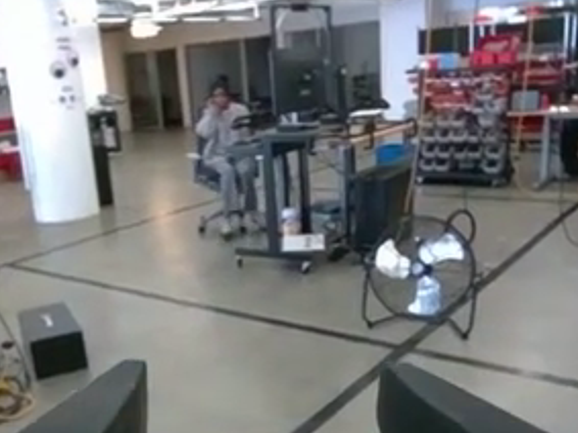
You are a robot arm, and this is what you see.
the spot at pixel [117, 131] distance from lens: 613.4 cm.
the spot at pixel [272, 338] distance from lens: 348.8 cm.
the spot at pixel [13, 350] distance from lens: 324.7 cm.
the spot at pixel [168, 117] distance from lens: 616.2 cm.
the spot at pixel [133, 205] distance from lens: 648.6 cm.
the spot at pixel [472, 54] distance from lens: 580.9 cm.
